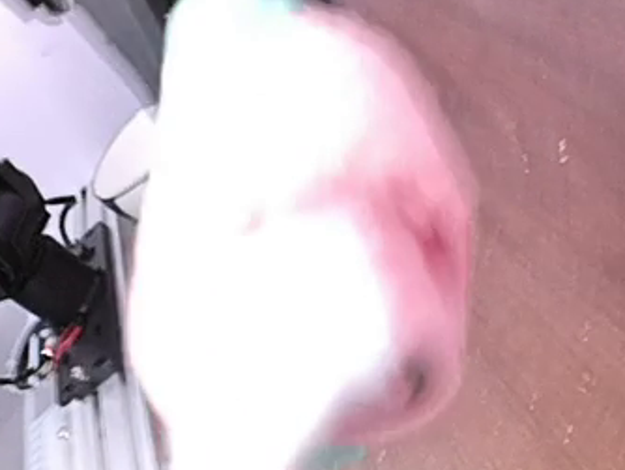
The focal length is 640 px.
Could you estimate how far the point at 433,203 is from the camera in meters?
0.068

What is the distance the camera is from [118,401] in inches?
16.45

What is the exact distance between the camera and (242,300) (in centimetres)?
6.4

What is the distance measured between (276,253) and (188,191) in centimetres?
1.9

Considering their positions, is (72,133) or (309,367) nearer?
(309,367)

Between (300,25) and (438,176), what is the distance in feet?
0.128

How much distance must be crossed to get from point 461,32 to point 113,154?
0.306 meters

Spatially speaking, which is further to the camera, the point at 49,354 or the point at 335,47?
the point at 49,354

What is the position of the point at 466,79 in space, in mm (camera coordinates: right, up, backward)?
(101, 100, -397)

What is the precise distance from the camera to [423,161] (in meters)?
0.071

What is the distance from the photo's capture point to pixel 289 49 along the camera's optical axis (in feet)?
0.289

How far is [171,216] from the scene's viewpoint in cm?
7.8

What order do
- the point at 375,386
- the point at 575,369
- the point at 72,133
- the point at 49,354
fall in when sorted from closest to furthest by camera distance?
the point at 375,386
the point at 575,369
the point at 49,354
the point at 72,133

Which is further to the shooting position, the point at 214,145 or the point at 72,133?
the point at 72,133

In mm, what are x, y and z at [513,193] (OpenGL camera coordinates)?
(105, 21, -319)

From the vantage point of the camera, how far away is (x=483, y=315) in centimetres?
28.7

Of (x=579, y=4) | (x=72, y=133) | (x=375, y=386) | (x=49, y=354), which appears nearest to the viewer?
(x=375, y=386)

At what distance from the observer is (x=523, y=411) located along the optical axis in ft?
0.809

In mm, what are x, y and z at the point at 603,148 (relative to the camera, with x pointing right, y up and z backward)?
(148, 42, -297)

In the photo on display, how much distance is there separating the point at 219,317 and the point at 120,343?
16.32 inches

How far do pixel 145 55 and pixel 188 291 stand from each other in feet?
0.227

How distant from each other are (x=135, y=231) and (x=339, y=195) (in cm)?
49.7

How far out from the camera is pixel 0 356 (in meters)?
0.573
